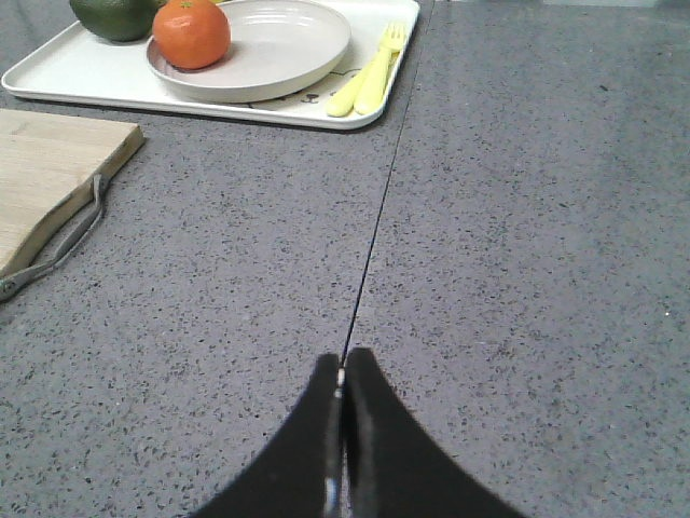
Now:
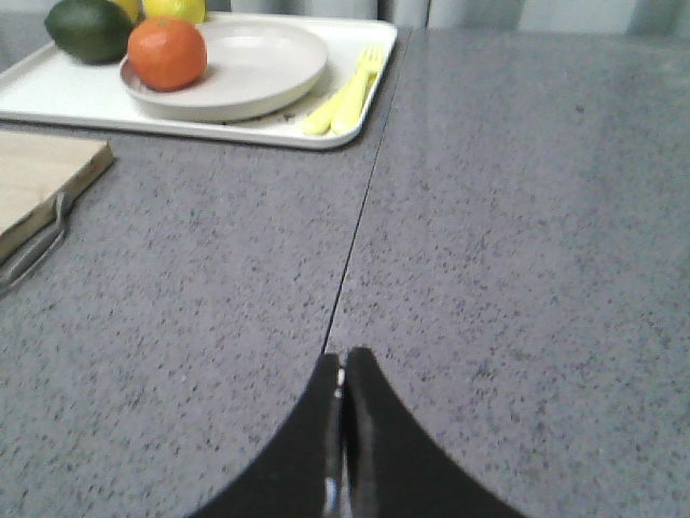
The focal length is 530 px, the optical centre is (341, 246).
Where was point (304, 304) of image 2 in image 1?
[332, 284]
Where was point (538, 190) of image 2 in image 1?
[559, 172]
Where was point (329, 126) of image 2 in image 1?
[352, 107]
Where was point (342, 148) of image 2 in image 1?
[365, 128]
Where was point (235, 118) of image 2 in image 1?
[260, 99]
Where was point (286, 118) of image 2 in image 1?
[309, 97]
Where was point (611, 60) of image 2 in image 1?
[637, 37]
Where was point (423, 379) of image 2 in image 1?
[445, 357]
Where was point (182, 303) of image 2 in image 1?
[218, 282]
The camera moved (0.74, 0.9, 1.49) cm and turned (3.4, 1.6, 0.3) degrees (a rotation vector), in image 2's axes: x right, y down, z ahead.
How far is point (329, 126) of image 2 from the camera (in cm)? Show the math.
In image 1: (352, 107)
Lens distortion: small
Without the rotation = (352, 107) rotated by (-3.4, -1.6, -0.3) degrees = (337, 140)
Parallax in y = 140 - 126 = 14 px
Pixels from centre = 140 - 246 = -106 px
Depth = (focal length * move down - pixels from centre * move ahead) / parallax = (530 * 0.9 - (-106) * 1.49) / 14 = (477 - (-157.94)) / 14 = 634.94 / 14 = 45.4 cm
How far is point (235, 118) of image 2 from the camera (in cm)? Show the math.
In image 1: (260, 99)
Lens distortion: small
Without the rotation = (260, 99) rotated by (-3.4, -1.6, -0.3) degrees = (245, 132)
Parallax in y = 132 - 118 = 14 px
Pixels from centre = 132 - 246 = -114 px
Depth = (focal length * move down - pixels from centre * move ahead) / parallax = (530 * 0.9 - (-114) * 1.49) / 14 = (477 - (-169.86)) / 14 = 646.86 / 14 = 46.2 cm
